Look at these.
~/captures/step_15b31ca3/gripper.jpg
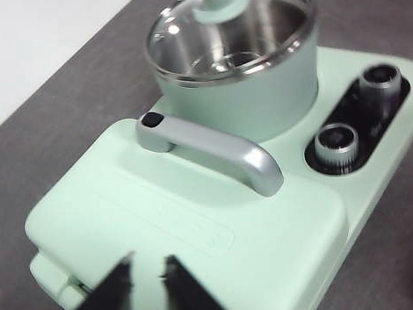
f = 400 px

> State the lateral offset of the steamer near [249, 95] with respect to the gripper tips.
Right by 8.4 cm.
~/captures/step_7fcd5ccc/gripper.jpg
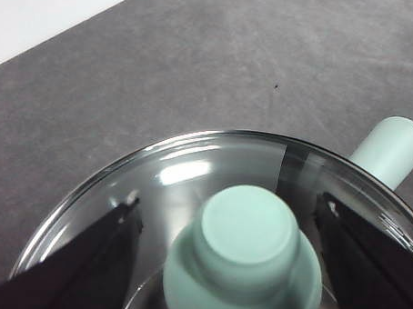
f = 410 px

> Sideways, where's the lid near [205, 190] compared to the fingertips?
Left by 1.3 cm.
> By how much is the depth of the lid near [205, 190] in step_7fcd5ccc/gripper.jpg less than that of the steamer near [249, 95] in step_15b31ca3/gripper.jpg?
13.8 cm.
